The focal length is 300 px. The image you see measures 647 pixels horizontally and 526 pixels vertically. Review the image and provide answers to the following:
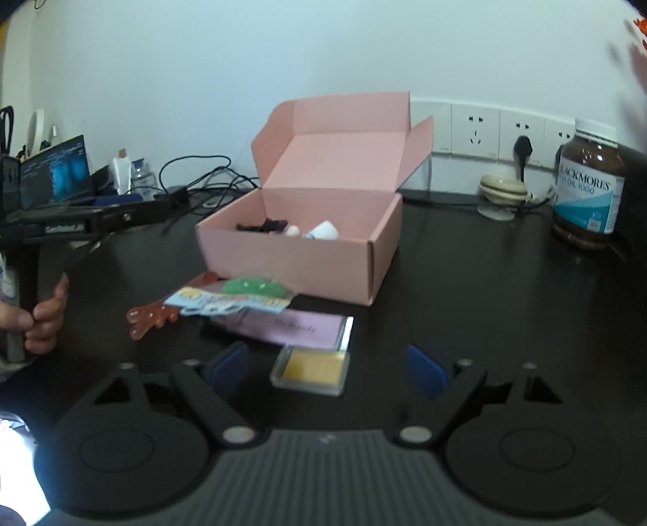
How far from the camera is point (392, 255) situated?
0.30m

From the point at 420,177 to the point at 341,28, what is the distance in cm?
30.6

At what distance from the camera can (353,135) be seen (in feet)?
1.18

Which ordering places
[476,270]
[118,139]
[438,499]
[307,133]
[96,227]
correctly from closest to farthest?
[438,499] → [96,227] → [476,270] → [307,133] → [118,139]

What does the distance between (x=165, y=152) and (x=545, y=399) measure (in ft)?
2.69

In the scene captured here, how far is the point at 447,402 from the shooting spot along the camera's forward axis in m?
0.07

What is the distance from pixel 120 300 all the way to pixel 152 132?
22.46 inches

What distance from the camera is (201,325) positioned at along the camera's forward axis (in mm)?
233

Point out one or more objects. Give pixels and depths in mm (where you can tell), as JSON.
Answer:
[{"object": "purple card", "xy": [291, 328], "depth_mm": 214}, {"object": "brown supplement bottle", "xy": [586, 190]}, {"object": "wall sockets", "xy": [497, 132], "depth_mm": 394}, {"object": "colourful packet", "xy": [227, 302], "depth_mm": 177}, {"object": "small yellow pad case", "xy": [311, 368], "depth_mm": 184}, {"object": "pink box", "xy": [307, 253], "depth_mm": 230}]

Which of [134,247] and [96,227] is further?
[134,247]

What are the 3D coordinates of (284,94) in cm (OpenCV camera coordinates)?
(-7.9, -34.1, 48.7)

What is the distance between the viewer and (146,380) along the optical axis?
0.255ft

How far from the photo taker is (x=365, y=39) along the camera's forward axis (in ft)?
1.27

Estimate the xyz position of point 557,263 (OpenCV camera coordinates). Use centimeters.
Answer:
(25.9, -1.4, 26.1)

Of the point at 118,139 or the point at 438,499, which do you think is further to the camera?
the point at 118,139

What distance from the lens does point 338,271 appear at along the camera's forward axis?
22.7cm

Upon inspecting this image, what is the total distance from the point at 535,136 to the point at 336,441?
0.54m

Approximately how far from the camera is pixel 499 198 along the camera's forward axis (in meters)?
0.39
